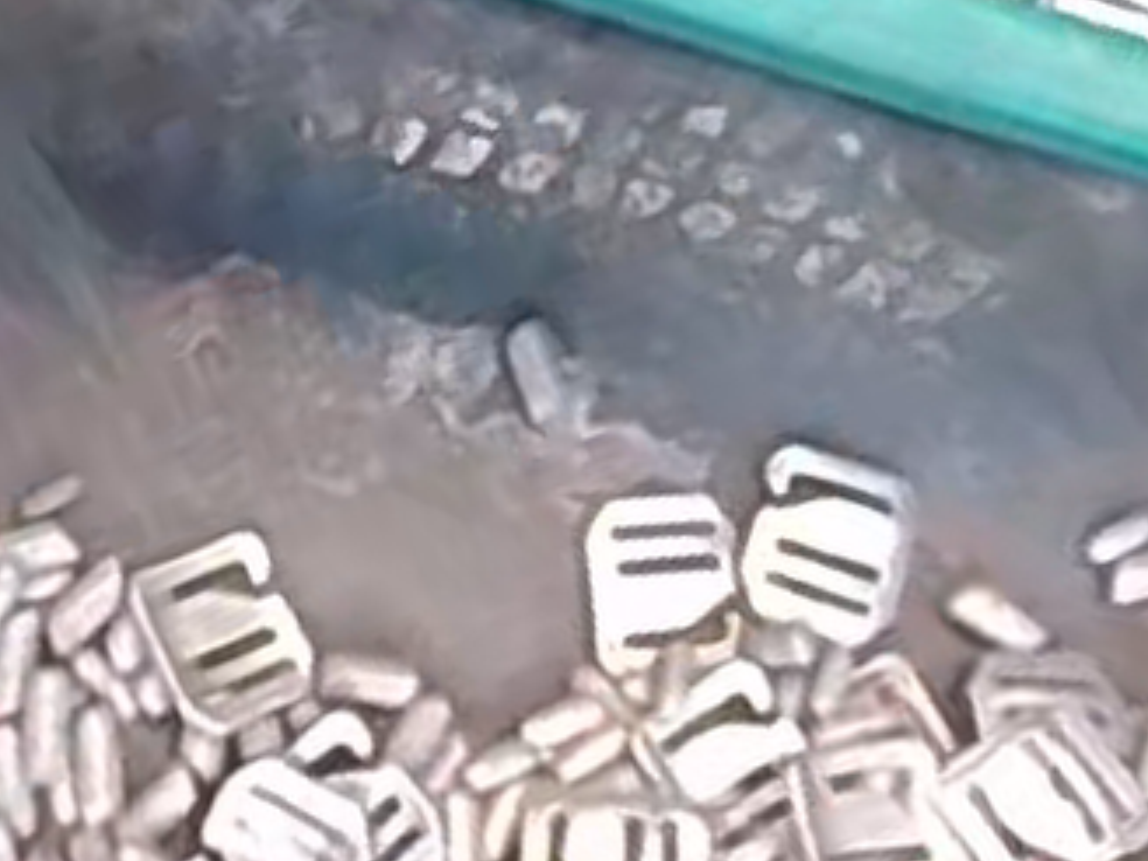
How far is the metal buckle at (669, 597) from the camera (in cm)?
47.7
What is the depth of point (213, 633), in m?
0.468
